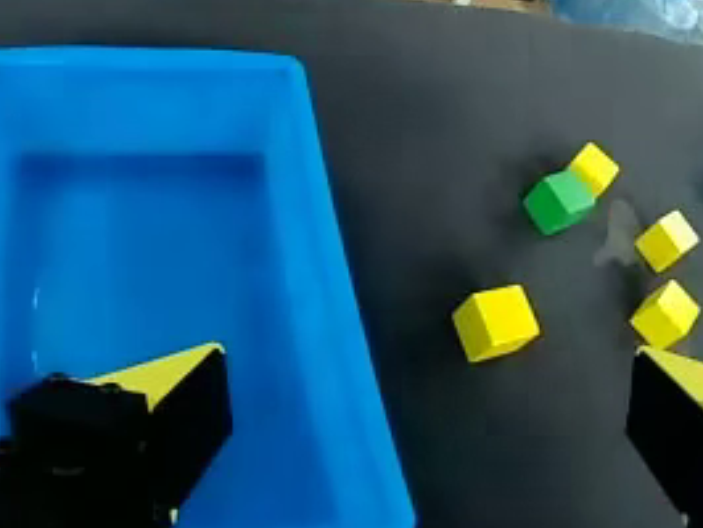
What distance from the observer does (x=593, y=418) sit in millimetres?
294

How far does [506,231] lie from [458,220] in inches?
1.31

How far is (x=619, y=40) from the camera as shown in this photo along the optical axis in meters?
0.518

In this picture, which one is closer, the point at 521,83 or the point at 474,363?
the point at 474,363

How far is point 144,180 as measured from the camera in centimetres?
28.8

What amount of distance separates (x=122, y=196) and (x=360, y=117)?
0.161m

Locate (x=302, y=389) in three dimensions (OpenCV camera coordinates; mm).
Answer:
(-24, 60, 260)

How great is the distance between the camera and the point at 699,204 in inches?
16.47

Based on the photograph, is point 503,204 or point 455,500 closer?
point 455,500

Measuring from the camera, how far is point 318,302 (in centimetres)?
23.5

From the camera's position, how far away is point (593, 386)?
0.998 feet

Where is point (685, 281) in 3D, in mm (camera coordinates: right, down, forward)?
(250, 23, 369)

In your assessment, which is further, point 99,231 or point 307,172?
point 99,231

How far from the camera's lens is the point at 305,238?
0.247m

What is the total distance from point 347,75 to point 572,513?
31.1cm

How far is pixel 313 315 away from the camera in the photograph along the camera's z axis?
0.243m

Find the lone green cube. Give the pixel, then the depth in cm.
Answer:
[558,199], 33.4 cm

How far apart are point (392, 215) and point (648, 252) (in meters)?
0.195
